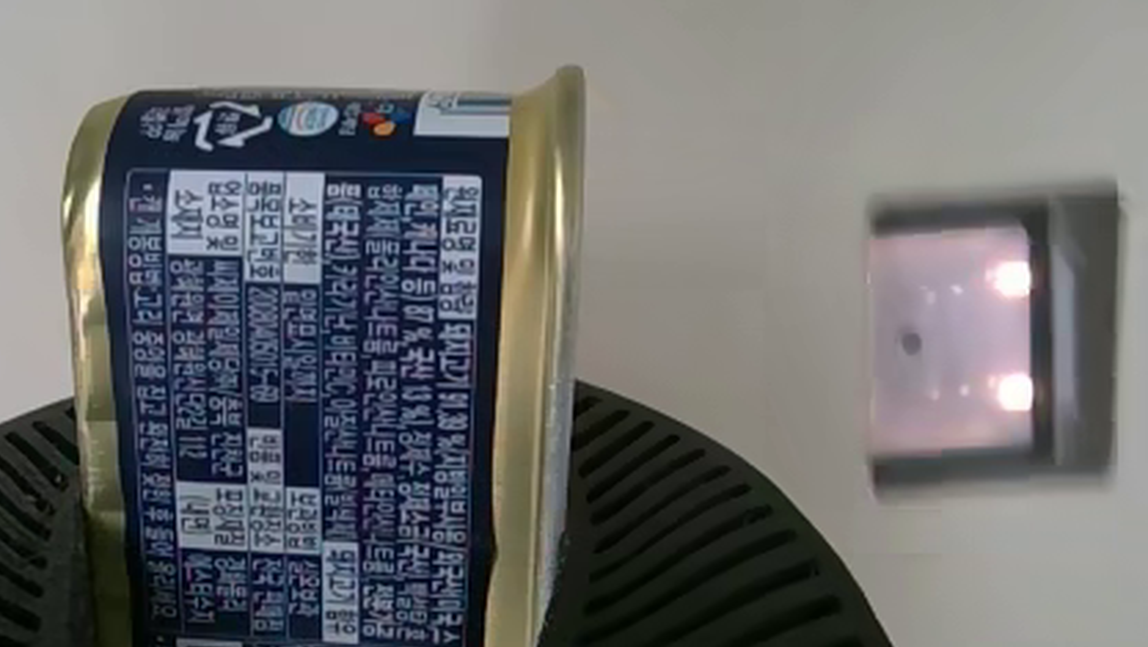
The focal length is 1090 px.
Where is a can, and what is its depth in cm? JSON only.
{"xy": [323, 282], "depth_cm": 9.6}
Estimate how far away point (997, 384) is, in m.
0.23
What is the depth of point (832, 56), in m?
0.22
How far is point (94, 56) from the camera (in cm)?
21.6
